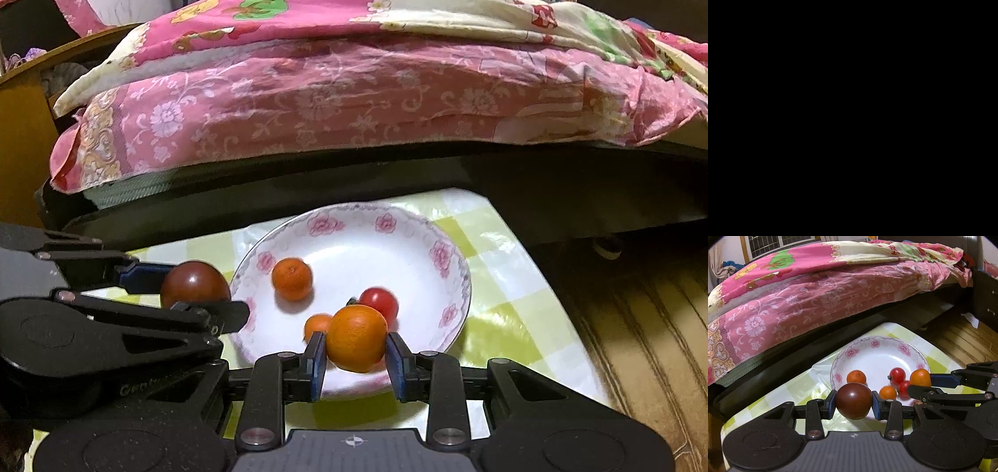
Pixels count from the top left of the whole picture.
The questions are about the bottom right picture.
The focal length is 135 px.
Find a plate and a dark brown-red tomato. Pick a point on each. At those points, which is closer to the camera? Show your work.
Plate: at (876, 356), depth ≈ 28.4 cm
Dark brown-red tomato: at (853, 400), depth ≈ 12.1 cm
Compare the depths: 12.1 < 28.4
Closer to the camera: dark brown-red tomato
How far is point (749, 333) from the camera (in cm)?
19.3
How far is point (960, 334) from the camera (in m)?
0.722
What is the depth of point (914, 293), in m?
0.382
